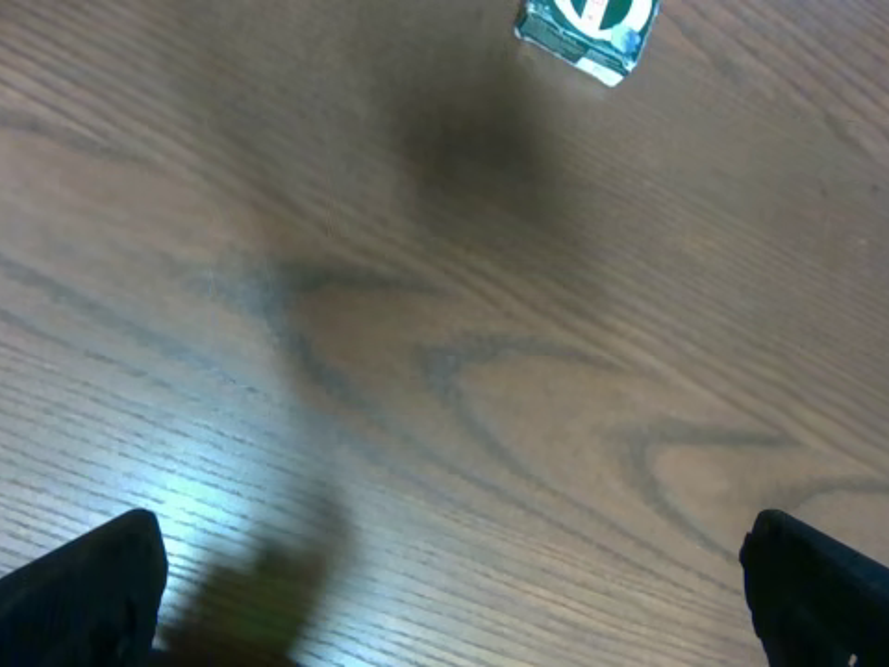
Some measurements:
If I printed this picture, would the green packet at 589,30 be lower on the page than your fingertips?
no
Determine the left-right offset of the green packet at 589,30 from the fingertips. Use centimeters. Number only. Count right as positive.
+6.9
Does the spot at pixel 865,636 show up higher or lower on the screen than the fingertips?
lower
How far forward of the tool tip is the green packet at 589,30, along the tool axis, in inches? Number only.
10.1
